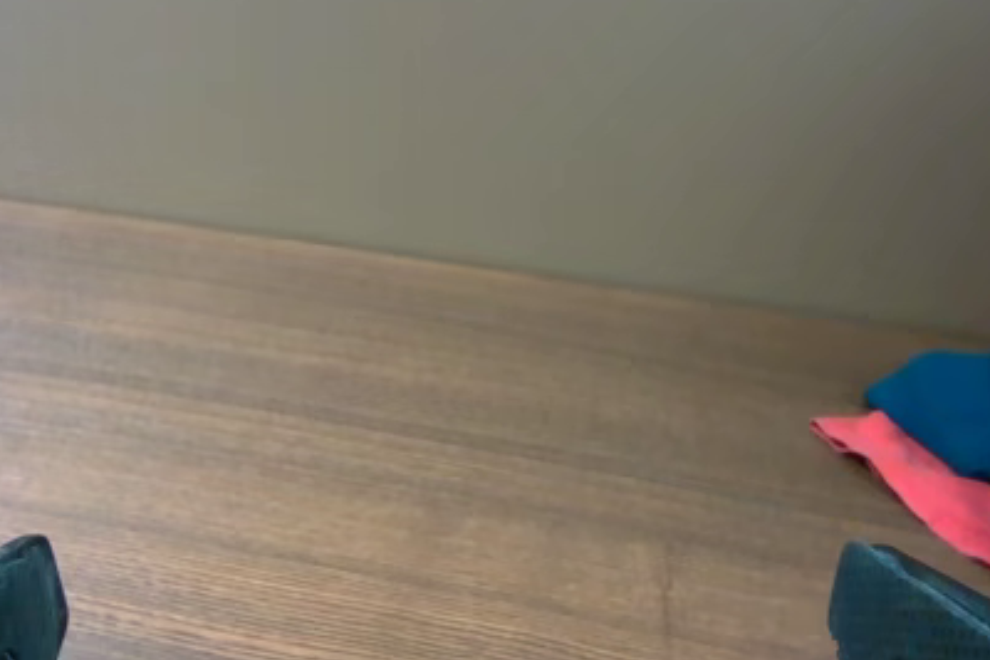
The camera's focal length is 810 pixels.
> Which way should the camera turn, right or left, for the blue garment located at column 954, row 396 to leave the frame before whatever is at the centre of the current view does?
left
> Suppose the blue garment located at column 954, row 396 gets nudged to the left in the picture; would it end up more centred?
yes
